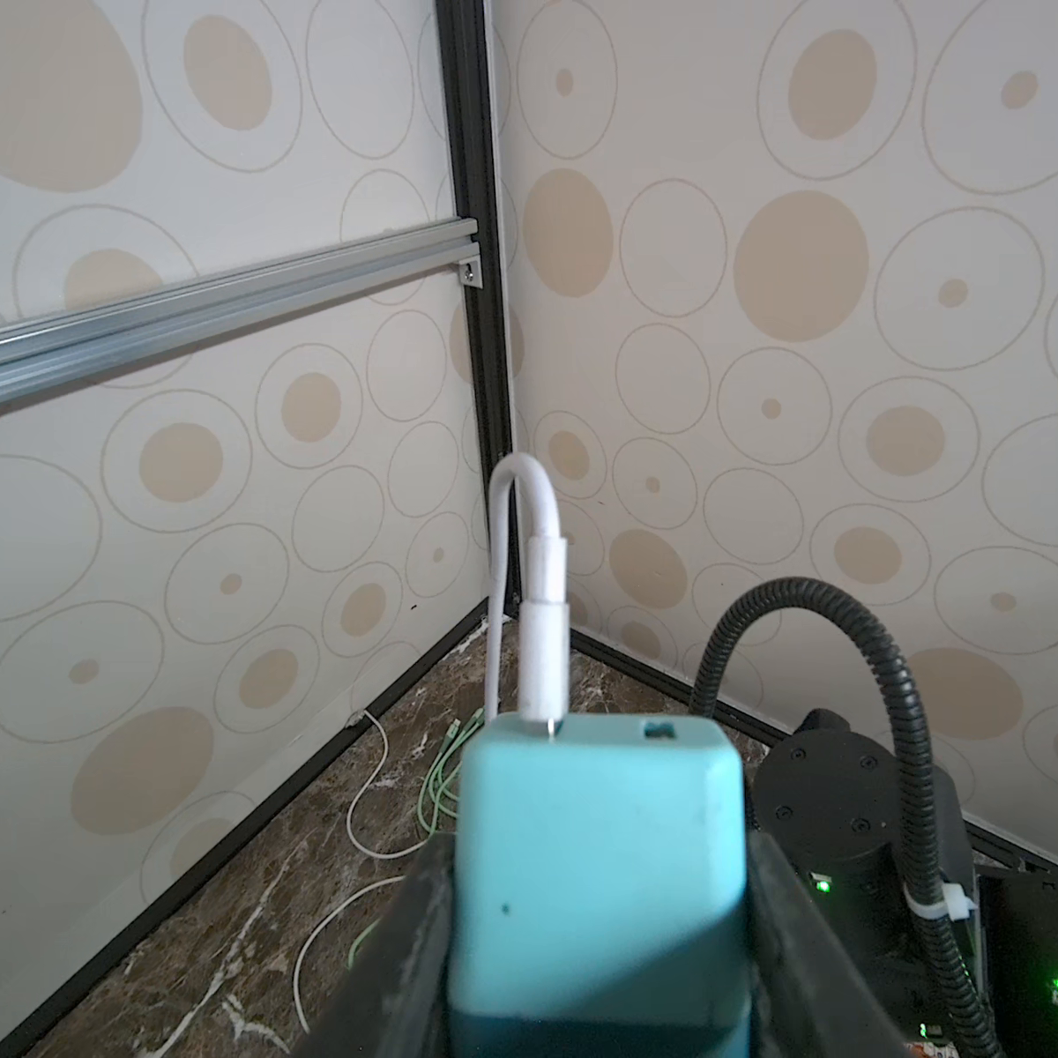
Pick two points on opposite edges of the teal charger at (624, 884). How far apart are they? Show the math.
True size ≈ 3.8 cm
Edges: (456, 883), (745, 886)
Apparent size = √((745 − 456)² + (886 − 883)²) = 289 px
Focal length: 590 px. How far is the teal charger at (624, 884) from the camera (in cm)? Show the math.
Distance = focal length × true size ÷ apparent size = 590 × 3.8 ÷ 289 = 7.8 cm
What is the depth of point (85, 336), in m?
0.35
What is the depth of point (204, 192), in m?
0.40
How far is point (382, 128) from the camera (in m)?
0.50
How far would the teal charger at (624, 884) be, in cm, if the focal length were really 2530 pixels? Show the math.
Distance = focal length × true size ÷ apparent size = 2530 × 3.8 ÷ 289 = 33.3 cm
